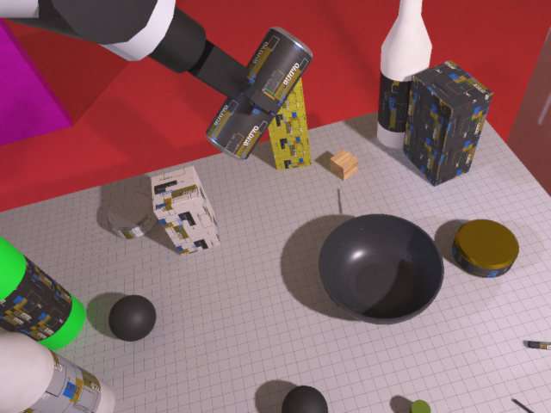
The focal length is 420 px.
depth offset point column 289, row 27 relative to the can at column 271, row 78:
1844 mm
d(point column 289, row 27, the can at column 271, row 78):
2024 mm
sensor-to-ball at column 132, row 317 distance:
589 mm
the box at column 444, row 121 depth value:
616 mm
